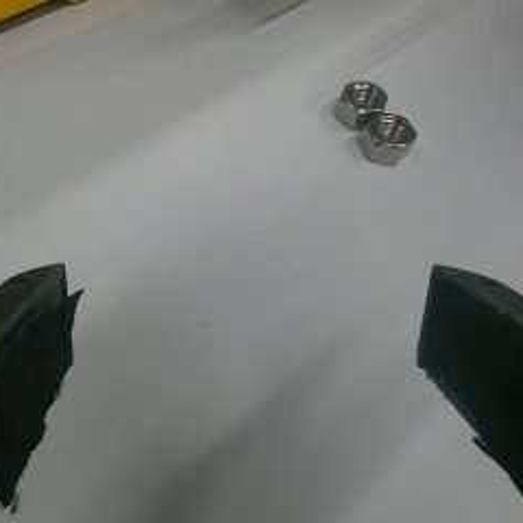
<question>For a 4 cm opening, is the smaller hex nut at (388, 134) narrow enough? (Y/N)</question>
<answer>Y</answer>
